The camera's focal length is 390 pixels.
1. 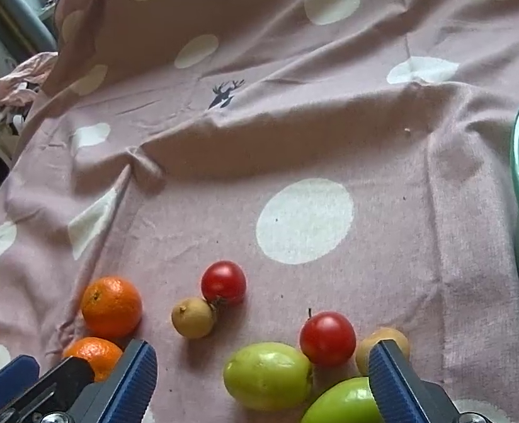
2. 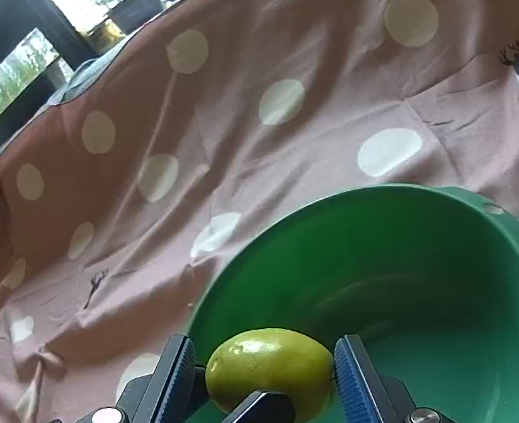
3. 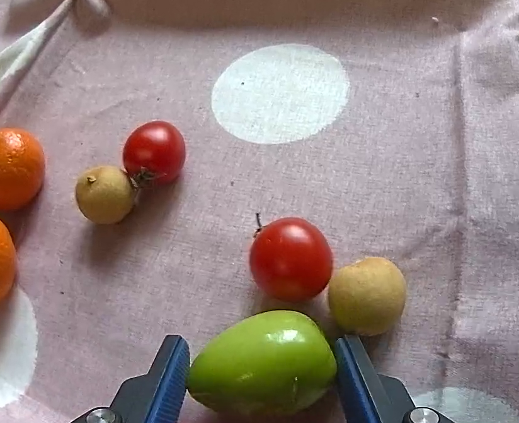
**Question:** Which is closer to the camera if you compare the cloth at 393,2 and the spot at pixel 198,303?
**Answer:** the spot at pixel 198,303

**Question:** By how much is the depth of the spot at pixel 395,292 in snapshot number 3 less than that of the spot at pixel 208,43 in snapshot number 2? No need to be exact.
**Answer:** 43 centimeters

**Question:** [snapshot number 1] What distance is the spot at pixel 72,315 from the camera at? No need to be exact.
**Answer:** 25 centimeters

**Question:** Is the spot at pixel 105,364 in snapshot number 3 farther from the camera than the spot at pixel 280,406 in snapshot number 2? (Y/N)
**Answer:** Y

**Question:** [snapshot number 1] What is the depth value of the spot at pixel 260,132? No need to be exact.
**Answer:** 30 centimeters

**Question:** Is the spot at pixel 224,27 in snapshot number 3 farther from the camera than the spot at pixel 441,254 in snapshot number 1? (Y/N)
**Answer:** Y

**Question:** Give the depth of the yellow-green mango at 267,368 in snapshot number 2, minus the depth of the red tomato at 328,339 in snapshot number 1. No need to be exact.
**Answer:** -7 centimeters

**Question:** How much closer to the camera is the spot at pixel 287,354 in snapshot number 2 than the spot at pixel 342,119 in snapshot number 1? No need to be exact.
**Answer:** 17 centimeters

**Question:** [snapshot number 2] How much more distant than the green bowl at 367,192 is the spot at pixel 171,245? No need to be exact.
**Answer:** 22 centimeters

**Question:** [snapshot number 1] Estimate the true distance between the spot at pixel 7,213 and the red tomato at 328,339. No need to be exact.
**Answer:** 45 centimeters

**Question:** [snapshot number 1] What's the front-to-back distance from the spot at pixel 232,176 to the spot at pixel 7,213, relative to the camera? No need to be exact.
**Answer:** 12 centimeters

